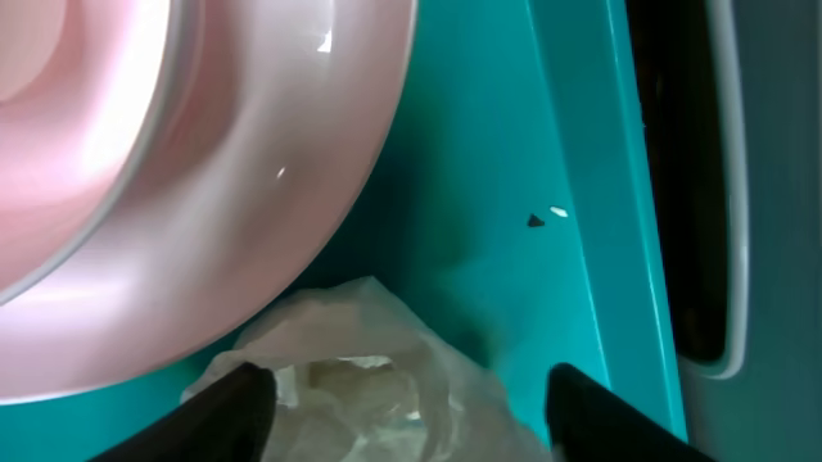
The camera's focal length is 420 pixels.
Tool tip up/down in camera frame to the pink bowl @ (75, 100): up
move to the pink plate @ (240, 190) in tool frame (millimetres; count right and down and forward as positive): (-40, -37, 24)
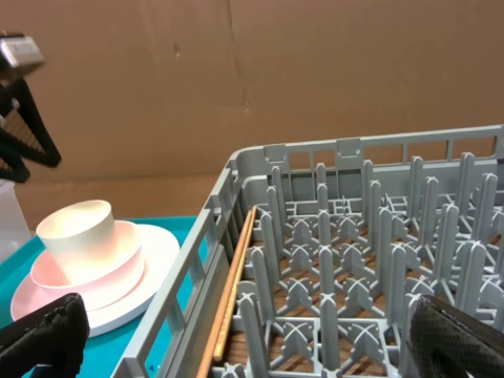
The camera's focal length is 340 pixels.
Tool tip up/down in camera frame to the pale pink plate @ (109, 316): down
